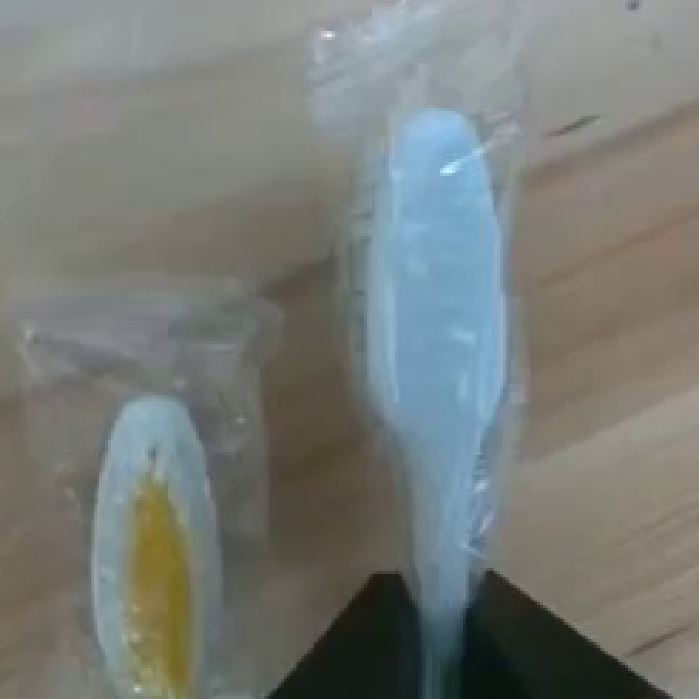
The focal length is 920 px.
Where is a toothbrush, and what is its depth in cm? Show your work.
Position in the image: (157, 555)
Endpoints: (92, 596), (220, 596)
Size in the image = 220 - 92 = 128 px
Real size: about 1.5 cm
Depth = focal length * real size / size in the image = 920 * 1.5 / 128 = 10.8 cm
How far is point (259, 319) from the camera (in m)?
0.10
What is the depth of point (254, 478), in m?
0.11
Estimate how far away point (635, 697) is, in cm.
7.3
